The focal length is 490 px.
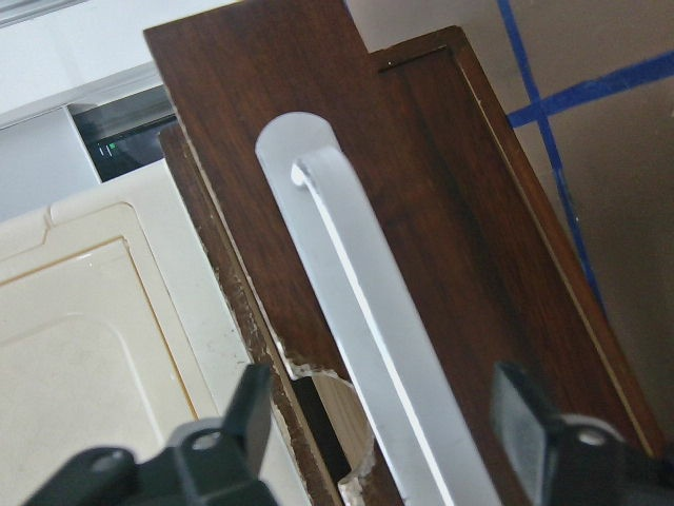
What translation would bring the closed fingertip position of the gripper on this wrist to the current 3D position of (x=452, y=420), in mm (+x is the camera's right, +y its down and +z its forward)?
(20, 11, -15)

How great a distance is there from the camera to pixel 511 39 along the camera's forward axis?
28.3 cm

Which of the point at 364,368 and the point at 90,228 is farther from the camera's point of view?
the point at 90,228

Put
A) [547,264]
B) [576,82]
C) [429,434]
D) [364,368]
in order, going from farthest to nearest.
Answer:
[547,264]
[576,82]
[364,368]
[429,434]

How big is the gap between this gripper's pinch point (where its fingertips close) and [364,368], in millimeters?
7

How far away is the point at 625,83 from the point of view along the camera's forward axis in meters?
0.225

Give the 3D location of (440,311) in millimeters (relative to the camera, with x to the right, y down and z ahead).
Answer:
(37, 23, 192)

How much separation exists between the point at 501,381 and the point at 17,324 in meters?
0.261

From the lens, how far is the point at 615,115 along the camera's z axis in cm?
23.8

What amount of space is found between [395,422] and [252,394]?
58 millimetres

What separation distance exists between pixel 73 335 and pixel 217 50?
0.186m

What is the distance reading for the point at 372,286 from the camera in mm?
146

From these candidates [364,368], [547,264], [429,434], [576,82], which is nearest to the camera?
[429,434]

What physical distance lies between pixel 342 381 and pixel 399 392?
0.118 ft

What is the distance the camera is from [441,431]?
0.470 feet

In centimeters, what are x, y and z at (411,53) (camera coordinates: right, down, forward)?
(4.2, -12.7, 31.6)

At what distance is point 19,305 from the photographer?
10.68 inches

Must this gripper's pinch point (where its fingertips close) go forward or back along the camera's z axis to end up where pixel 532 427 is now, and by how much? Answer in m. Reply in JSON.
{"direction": "back", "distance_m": 0.043}

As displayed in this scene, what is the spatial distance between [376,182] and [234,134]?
0.184ft

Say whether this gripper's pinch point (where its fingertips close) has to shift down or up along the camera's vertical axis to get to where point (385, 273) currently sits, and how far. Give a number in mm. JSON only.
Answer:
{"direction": "up", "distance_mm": 32}

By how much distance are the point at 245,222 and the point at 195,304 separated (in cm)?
12.5

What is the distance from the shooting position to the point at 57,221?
0.925 ft

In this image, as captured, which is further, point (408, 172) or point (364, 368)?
point (408, 172)

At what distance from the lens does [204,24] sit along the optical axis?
186 millimetres

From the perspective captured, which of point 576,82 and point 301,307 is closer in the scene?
point 301,307

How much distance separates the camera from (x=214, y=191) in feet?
0.584

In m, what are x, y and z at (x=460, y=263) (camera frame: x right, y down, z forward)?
(0.046, 0.005, 0.197)
